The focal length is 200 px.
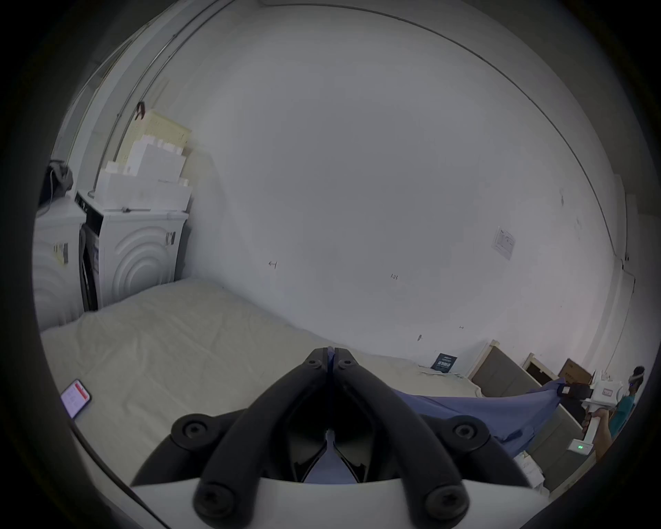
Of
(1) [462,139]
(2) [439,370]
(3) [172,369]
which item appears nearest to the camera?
(3) [172,369]

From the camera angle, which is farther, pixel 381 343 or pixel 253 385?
pixel 381 343

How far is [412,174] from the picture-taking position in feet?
3.10

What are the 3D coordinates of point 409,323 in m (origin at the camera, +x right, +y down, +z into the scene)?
(0.474, 0.353, 1.082)

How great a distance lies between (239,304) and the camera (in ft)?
3.21

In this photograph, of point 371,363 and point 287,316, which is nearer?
point 371,363

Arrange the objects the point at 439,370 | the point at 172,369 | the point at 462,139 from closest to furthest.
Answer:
the point at 172,369 < the point at 462,139 < the point at 439,370

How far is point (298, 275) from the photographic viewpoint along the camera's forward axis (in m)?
1.07

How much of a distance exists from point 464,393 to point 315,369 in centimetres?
132.6

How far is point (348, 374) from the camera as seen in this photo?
3.16 inches

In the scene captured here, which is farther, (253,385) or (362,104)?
(362,104)

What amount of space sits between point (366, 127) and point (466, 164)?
2.147ft

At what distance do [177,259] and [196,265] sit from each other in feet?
0.64

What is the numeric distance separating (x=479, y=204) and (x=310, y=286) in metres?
1.15

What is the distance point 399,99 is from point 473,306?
1.40 m

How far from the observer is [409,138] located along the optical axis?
0.91 m

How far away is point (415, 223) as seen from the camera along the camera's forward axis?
99.0 centimetres

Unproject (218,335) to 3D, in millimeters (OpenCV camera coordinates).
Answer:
(-462, 289, 681)

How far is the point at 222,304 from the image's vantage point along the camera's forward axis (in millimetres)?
903

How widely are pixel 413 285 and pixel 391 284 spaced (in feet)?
0.45

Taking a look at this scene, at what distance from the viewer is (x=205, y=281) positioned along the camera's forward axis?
1.01 meters

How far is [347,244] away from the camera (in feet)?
3.37

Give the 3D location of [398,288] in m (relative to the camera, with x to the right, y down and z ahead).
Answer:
(0.379, 0.132, 1.052)
